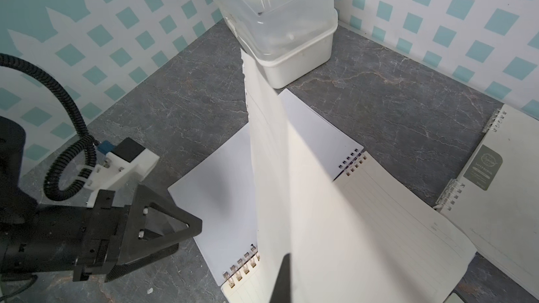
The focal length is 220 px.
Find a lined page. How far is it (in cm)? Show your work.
Position in the image: (432, 251)
Endpoints: (383, 247), (426, 204)
Apparent size = √((426 - 383)² + (247 - 204)²) = 61 px
Physical size ≈ 8.4 cm
Depth = focal length · physical size / apparent size = 220 · 8.4 / 61 = 30.3 cm
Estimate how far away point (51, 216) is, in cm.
20.5
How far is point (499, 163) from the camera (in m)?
0.32
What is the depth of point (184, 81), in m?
0.47
